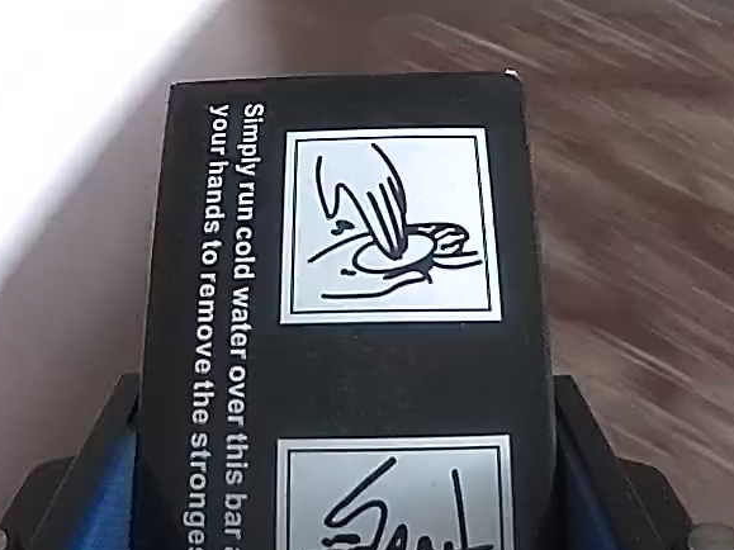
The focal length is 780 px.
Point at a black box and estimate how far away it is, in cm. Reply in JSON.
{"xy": [344, 530], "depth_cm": 9.2}
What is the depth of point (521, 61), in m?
0.36
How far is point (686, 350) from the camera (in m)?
0.26
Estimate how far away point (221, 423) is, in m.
0.10
